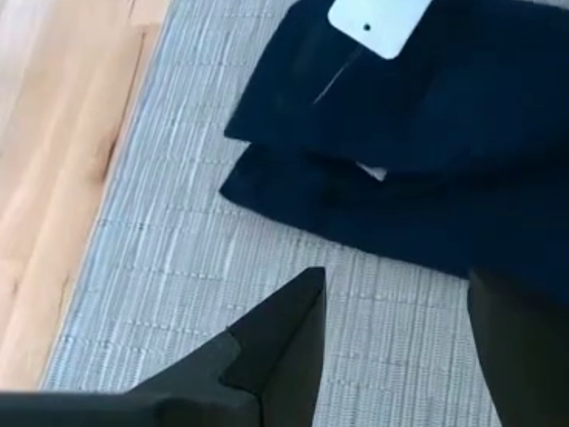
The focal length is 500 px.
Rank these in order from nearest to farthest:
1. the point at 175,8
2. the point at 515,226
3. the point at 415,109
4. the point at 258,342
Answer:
1. the point at 258,342
2. the point at 515,226
3. the point at 415,109
4. the point at 175,8

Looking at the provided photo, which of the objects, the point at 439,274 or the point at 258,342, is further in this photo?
the point at 439,274

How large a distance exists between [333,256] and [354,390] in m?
0.06

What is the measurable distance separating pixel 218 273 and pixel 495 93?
14.7 cm

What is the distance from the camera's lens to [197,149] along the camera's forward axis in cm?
25.7

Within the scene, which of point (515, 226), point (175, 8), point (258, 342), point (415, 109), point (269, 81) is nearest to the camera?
point (258, 342)

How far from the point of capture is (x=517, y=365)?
0.254 feet

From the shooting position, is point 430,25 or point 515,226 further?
point 430,25

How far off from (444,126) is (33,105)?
226 mm

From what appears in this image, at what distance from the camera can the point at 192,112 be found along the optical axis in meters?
0.27

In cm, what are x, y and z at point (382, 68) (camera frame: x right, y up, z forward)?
(4.7, 6.9, 23.4)

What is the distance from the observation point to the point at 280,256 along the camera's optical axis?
226mm

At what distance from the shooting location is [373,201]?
0.721 ft

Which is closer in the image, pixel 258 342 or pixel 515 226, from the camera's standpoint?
pixel 258 342

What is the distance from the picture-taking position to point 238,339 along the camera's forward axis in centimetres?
7.2

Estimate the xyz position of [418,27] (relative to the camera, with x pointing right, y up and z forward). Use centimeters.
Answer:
(6.5, 9.0, 23.4)

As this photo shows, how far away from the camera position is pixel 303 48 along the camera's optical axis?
251mm

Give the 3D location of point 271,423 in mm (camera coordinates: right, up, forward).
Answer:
(-1, -26, 63)

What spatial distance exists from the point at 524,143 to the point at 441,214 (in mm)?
47

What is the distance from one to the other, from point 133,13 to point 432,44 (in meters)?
0.17

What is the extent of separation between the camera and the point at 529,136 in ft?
0.66

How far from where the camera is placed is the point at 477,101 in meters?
0.21

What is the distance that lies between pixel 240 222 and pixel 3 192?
13.5 cm
